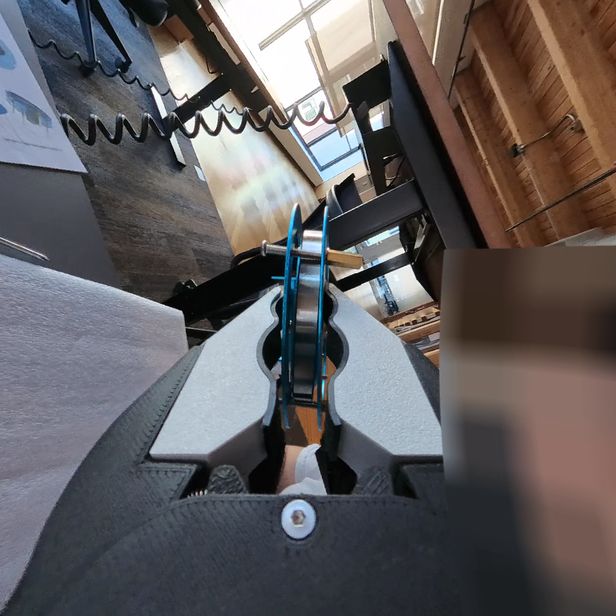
point x=612, y=148 depth value: 275.2 cm
point x=75, y=526 camera range: 5.2 cm
depth to point x=323, y=339: 12.1 cm
distance between point x=364, y=457 and point x=75, y=526: 5.7 cm
larger camera distance point x=364, y=457 or point x=478, y=2: point x=478, y=2
